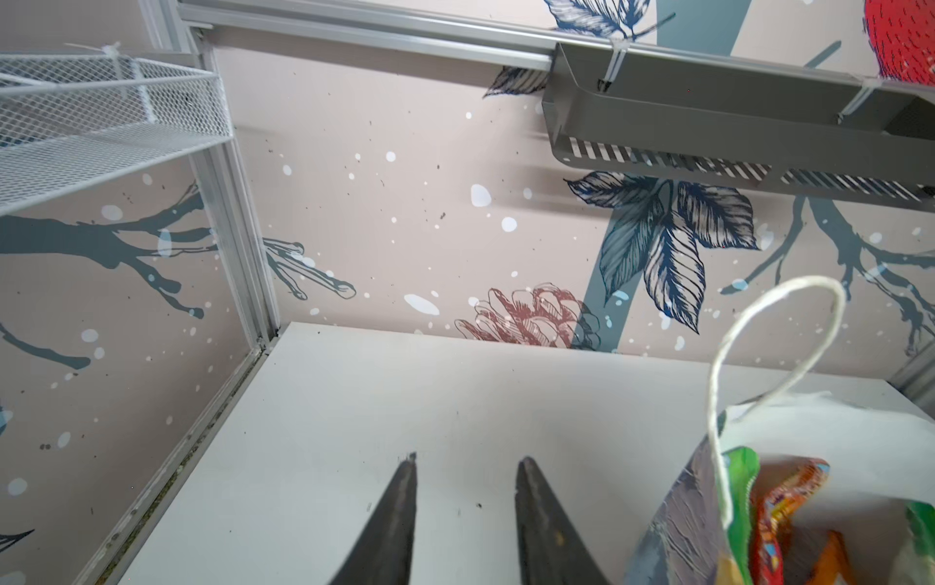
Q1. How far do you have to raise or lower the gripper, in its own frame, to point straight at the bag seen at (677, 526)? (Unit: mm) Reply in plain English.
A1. In the end effector's frame, the vertical correction needed to align with the bag seen at (677, 526) is 90 mm down.

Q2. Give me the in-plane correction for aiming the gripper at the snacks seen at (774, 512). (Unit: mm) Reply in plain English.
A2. 185 mm right and 114 mm down in the gripper's frame.

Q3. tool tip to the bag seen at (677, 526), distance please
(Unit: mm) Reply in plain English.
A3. Distance is 145 mm.

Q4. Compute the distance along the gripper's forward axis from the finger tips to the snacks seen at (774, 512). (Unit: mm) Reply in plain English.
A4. Around 56 mm forward.

